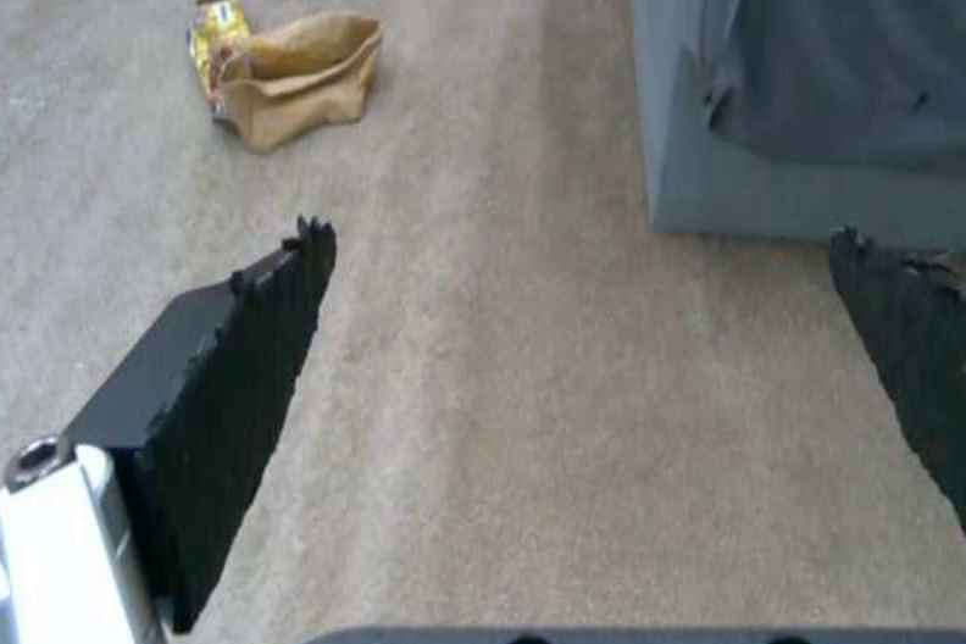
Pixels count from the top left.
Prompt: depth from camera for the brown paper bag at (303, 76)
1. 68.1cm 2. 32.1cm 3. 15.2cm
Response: 1

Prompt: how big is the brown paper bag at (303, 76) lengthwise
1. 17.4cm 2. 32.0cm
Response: 1

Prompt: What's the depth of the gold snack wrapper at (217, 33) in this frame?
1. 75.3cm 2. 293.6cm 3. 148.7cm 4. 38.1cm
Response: 1

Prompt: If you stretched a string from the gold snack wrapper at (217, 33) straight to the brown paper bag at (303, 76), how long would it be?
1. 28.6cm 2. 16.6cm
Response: 2

